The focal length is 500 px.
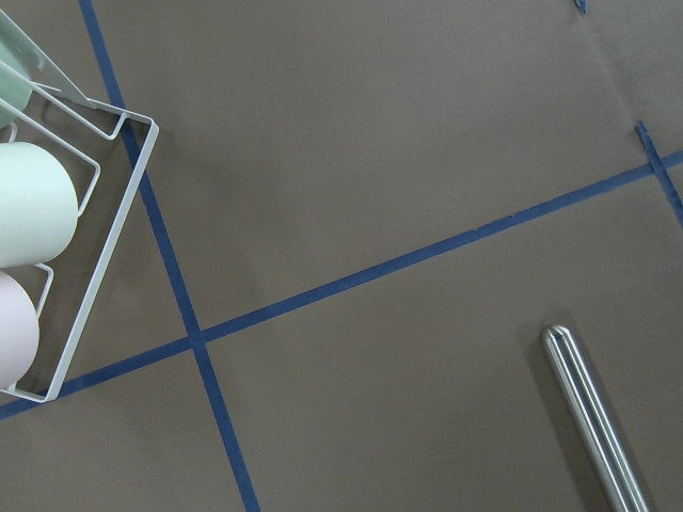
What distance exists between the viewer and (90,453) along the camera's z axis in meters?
0.359

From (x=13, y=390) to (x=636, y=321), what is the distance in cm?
47.1

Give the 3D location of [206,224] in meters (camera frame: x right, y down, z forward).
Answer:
(-0.106, -0.027, 0.389)

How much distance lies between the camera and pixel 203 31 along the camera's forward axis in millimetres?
415

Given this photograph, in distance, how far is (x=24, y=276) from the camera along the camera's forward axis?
376 millimetres

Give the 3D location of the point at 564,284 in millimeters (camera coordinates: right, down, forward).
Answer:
(175, 20, 391)

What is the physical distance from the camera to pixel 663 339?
1.269 ft

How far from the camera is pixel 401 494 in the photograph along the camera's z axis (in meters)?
0.363

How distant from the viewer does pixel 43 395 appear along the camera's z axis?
364mm

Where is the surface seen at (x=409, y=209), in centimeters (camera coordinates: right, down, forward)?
(5.4, -3.9, 39.7)

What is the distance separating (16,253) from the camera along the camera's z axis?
276 millimetres

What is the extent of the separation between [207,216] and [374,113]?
15.9cm

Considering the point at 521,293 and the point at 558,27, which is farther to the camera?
the point at 558,27

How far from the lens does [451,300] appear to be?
1.268 feet

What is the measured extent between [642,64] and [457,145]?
0.181 meters

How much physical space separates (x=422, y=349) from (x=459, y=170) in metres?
0.147

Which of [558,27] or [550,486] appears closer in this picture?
[550,486]

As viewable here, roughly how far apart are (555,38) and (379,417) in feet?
1.145

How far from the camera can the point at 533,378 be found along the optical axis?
379 mm

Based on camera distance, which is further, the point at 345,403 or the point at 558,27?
the point at 558,27

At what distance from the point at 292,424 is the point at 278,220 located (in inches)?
6.12
